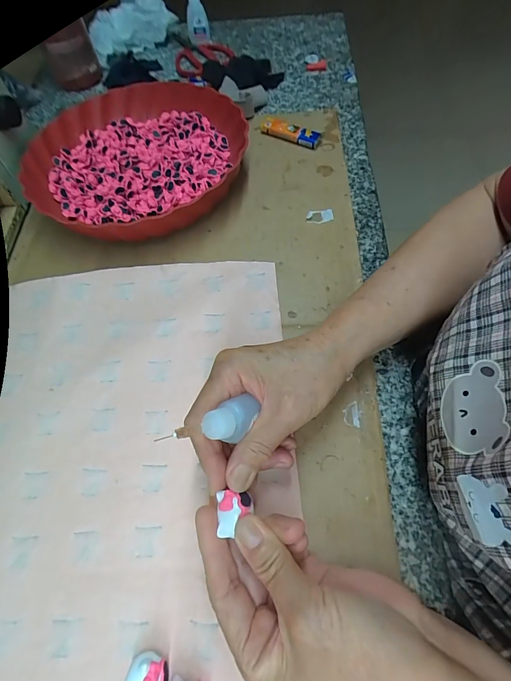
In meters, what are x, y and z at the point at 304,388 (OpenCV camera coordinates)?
(0.030, 0.029, 0.218)

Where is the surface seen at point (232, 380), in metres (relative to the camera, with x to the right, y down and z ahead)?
(-0.014, 0.024, 0.212)

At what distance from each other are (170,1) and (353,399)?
68.9cm

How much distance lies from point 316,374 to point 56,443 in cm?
21.2

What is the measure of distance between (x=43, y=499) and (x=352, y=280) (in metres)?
0.32

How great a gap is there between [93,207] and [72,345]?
0.17 m

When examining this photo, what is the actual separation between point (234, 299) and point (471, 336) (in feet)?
0.65

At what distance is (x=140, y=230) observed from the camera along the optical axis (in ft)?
1.10

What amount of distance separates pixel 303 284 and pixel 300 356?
0.435 ft

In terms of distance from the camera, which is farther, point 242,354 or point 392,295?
point 392,295

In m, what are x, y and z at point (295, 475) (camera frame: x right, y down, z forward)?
(0.029, 0.097, 0.255)

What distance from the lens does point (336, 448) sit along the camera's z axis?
264 millimetres

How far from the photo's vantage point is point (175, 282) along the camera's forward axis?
1.141 ft

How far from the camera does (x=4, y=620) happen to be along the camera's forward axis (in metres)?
0.23

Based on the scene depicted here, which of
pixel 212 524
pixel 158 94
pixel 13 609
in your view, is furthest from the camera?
pixel 158 94

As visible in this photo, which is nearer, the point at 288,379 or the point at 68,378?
the point at 288,379

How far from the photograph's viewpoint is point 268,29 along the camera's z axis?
619mm

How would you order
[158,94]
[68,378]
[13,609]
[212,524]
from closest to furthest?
1. [212,524]
2. [13,609]
3. [68,378]
4. [158,94]

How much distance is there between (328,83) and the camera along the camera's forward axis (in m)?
0.52

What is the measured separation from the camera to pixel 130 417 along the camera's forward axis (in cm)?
28.6

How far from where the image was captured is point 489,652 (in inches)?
6.85

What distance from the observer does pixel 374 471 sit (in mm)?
256

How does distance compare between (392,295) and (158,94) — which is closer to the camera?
(392,295)
